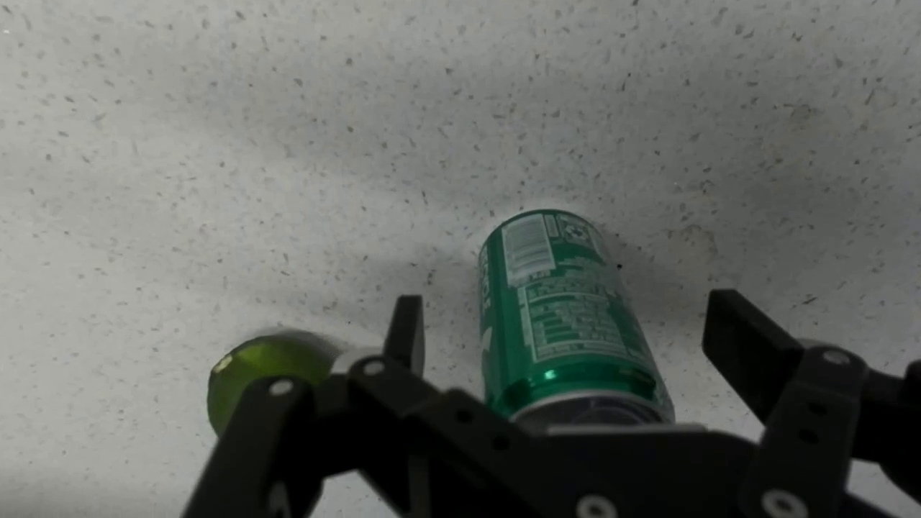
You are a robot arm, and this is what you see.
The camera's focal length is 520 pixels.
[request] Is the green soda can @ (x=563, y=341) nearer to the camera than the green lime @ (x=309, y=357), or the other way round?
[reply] green soda can
